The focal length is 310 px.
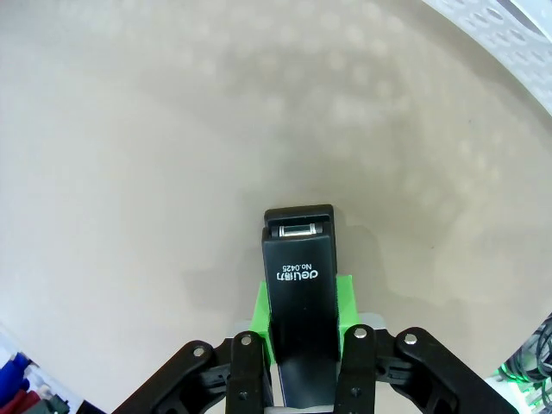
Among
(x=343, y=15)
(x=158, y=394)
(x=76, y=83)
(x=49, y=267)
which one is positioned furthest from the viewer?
(x=49, y=267)

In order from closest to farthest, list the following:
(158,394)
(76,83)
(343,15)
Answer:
(158,394) < (343,15) < (76,83)

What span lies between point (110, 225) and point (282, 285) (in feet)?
0.37

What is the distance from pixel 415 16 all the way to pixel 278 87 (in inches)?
2.85

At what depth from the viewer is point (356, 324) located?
0.11m

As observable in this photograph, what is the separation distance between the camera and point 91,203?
165mm

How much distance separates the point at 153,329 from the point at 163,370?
0.12 meters

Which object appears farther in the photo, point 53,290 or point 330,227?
point 53,290

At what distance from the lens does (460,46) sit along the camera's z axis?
0.11 m

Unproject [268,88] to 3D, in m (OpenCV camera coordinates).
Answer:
(-0.004, -0.055, 0.132)

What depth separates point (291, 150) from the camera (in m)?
0.14

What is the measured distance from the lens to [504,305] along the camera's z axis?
156mm

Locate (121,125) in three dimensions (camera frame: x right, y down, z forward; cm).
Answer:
(-8.2, -4.5, 14.6)

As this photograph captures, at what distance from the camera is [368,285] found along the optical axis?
16.1 centimetres

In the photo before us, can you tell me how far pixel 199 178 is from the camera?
15.1 centimetres

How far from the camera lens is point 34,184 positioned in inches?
6.55

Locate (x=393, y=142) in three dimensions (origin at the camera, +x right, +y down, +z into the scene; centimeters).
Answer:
(5.3, -3.1, 13.4)

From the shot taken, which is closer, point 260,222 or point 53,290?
point 260,222

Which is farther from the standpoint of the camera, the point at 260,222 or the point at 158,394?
the point at 260,222

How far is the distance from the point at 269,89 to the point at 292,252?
0.07m

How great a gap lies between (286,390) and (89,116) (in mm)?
174

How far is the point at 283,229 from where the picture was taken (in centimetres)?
12.4
